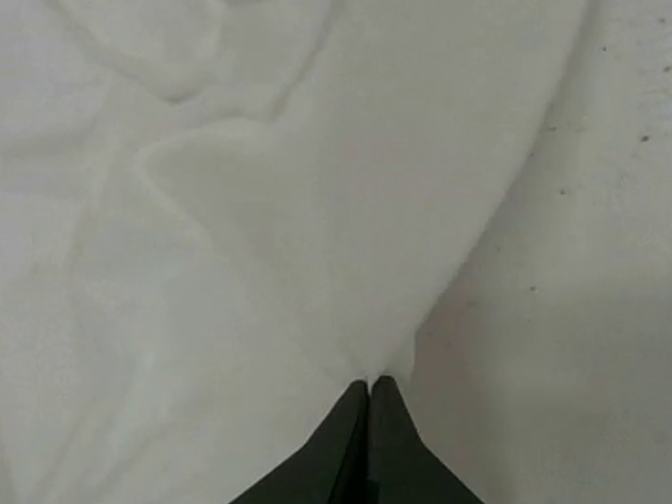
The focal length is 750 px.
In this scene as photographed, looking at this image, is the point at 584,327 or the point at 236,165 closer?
the point at 584,327

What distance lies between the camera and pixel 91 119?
0.280m

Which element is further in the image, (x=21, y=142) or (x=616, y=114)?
(x=21, y=142)

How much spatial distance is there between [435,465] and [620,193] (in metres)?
0.118

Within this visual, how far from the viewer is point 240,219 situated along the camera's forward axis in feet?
0.819

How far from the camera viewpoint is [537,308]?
0.202m

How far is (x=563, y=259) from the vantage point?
197 mm

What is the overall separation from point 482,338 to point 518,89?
70 mm

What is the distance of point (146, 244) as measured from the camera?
27.1cm

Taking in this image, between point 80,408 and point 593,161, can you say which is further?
point 80,408

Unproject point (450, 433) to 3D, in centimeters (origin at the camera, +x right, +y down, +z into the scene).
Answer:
(3.4, 5.4, 21.7)

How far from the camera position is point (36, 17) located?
0.293 meters

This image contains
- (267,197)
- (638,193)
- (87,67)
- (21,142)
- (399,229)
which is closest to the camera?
(638,193)

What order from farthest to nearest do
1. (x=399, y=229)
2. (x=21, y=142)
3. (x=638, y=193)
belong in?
(x=21, y=142) > (x=399, y=229) > (x=638, y=193)

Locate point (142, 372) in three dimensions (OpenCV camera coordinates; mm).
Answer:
(-71, 45, 278)

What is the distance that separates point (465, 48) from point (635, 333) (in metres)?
0.091

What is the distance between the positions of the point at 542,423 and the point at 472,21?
11.4 cm

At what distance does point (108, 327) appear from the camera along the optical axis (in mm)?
285

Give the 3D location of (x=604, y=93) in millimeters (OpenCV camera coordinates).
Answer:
(70, -41, 190)

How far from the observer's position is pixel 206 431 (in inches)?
10.46

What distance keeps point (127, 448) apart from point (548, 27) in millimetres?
210

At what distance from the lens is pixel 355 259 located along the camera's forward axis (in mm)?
230

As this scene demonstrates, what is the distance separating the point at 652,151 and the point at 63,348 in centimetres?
22.7
